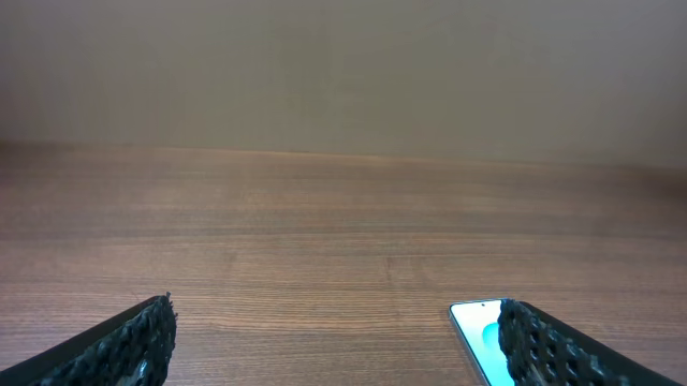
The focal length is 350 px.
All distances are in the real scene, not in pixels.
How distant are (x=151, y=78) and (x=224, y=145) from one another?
0.480 feet

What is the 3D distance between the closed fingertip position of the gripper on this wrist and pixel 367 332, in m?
0.217

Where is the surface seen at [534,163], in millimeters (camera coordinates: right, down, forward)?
(353, -57, 643)

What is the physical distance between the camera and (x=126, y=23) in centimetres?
49.2

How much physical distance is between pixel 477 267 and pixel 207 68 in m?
0.472

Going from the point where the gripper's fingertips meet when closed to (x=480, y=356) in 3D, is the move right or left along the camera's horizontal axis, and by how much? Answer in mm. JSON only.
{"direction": "right", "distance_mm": 110}

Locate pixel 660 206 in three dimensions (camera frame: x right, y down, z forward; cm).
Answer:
(49.2, 1.9, 53.5)

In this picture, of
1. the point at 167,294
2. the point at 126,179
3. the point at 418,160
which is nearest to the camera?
the point at 167,294

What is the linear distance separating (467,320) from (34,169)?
1.967 ft

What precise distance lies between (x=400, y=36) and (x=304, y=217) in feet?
1.025

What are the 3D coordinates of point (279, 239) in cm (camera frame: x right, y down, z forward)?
(-7.4, 5.2, 39.8)

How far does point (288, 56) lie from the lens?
0.530 meters

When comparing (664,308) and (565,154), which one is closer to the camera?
(664,308)

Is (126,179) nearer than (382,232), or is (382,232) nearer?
(382,232)

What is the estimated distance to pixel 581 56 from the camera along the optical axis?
0.558m

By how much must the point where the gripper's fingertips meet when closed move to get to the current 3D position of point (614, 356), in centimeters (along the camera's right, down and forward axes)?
(5.1, -0.4, -3.2)

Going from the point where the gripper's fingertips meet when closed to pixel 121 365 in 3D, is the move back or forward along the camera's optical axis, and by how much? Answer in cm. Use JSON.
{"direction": "back", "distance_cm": 2.0}

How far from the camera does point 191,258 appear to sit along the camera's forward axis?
0.358 m

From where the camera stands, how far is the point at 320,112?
1.895ft

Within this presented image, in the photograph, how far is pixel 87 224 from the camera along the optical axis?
15.54 inches

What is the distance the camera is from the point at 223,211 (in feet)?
1.434

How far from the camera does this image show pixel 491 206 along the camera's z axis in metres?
0.498

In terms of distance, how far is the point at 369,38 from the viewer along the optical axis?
52.4 centimetres

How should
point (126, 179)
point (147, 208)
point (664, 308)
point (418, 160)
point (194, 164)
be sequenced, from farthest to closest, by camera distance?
1. point (418, 160)
2. point (194, 164)
3. point (126, 179)
4. point (147, 208)
5. point (664, 308)

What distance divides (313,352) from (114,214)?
1.001ft

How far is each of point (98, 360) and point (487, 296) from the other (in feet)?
1.122

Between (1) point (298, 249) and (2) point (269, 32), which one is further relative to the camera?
(2) point (269, 32)
